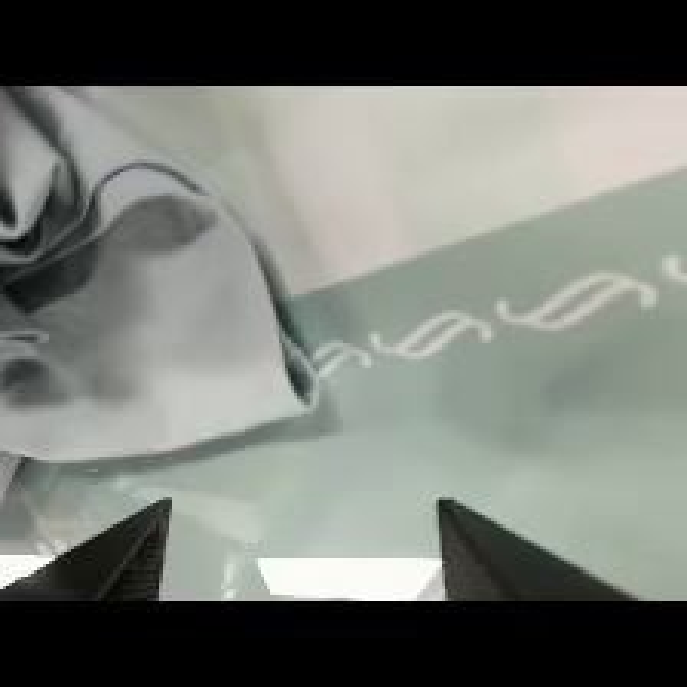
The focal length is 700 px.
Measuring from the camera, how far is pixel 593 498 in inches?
6.89

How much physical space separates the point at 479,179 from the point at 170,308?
112mm

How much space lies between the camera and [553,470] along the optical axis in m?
0.18

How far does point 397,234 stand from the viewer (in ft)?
0.58

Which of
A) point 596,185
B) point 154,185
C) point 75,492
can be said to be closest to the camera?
point 596,185

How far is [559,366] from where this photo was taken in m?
0.17

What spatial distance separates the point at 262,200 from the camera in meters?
0.20

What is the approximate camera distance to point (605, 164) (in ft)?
0.46

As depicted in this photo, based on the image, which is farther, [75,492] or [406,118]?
[75,492]

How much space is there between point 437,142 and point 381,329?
0.05m

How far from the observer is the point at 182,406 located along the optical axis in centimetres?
24.9

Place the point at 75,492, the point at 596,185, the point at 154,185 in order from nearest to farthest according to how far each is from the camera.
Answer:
the point at 596,185 → the point at 154,185 → the point at 75,492

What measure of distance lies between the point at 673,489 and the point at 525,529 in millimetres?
40

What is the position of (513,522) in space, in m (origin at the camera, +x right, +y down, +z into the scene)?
(0.059, 0.039, 0.192)

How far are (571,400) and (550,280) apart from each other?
30mm

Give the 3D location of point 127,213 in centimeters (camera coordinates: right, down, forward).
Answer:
(-5.4, -5.3, 22.3)

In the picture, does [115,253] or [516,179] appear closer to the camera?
[516,179]

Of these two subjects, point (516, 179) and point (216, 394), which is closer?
point (516, 179)

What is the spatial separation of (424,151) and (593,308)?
5.2 centimetres

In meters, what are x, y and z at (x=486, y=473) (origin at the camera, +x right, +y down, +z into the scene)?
(0.051, 0.025, 0.190)

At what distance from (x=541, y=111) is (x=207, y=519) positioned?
0.632ft

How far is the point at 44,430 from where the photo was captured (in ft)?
0.95

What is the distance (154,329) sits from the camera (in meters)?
0.24
